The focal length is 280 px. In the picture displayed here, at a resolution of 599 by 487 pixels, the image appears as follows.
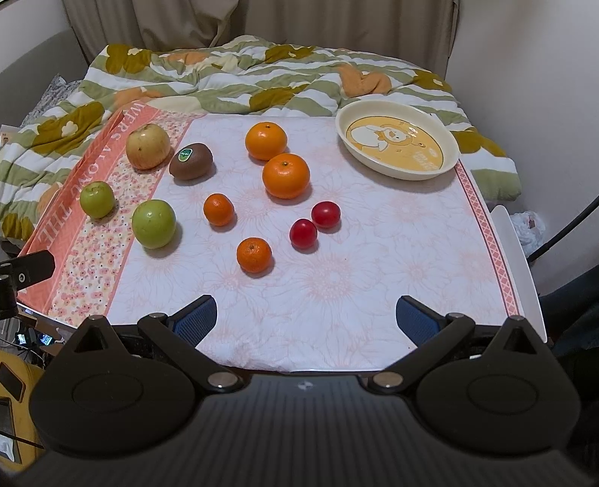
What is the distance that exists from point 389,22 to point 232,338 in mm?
1617

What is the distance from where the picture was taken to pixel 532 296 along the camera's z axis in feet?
0.793

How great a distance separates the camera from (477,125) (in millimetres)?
980

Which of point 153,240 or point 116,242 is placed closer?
point 153,240

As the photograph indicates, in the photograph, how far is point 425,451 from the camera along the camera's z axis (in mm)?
35

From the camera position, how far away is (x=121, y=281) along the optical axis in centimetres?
28.6

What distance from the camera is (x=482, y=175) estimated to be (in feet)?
1.850

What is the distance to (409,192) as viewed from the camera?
369mm

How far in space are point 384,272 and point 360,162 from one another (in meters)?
0.181

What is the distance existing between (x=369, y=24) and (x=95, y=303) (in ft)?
5.336

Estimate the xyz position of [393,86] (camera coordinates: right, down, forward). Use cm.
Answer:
(36.1, -59.8, 91.8)

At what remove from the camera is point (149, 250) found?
0.310 m

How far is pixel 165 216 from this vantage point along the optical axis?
0.948 feet

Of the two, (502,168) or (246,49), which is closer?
(502,168)

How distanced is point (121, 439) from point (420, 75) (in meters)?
1.354

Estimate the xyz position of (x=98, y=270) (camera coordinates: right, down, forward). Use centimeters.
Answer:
(-25.6, 3.8, 29.0)

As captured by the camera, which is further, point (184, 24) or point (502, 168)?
point (184, 24)

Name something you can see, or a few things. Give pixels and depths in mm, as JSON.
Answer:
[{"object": "mandarin", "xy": [253, 255], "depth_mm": 281}, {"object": "empty cream dish", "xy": [399, 140], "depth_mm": 429}, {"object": "floral tablecloth", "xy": [338, 270], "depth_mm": 302}]
